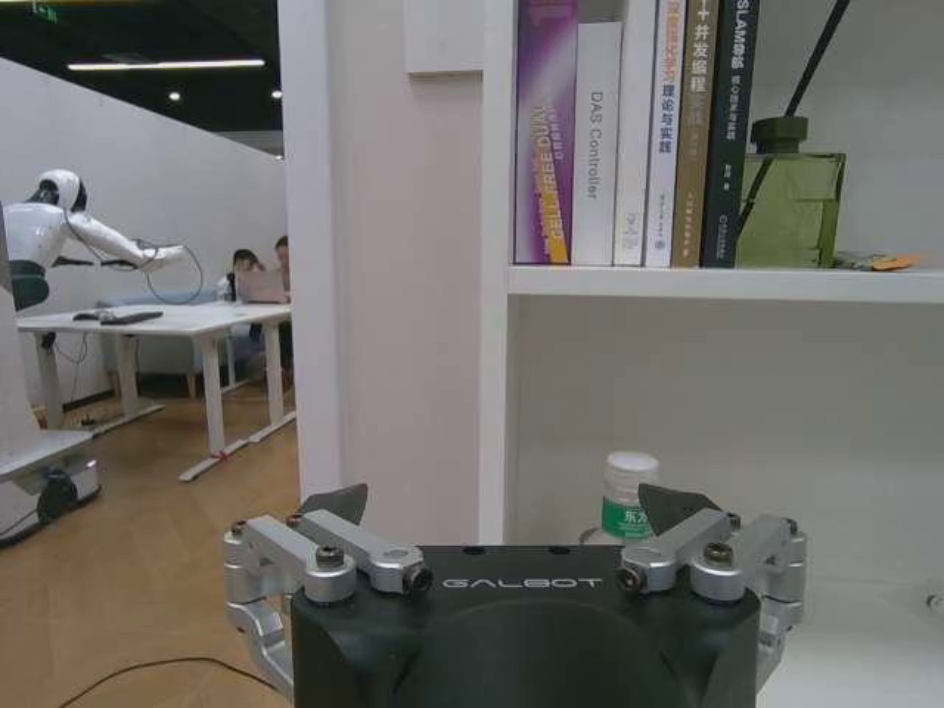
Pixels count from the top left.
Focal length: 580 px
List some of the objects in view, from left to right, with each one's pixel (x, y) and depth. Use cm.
1. laptop: [251, 286]; 420.1 cm
2. purple box: [547, 30]; 40.8 cm
3. white book: [599, 43]; 40.5 cm
4. white plastic bottle: [623, 518]; 42.6 cm
5. white book: [637, 47]; 39.7 cm
6. white book: [670, 24]; 39.2 cm
7. brown book: [699, 179]; 40.8 cm
8. black book: [738, 24]; 38.7 cm
9. green glass bottle: [789, 201]; 45.8 cm

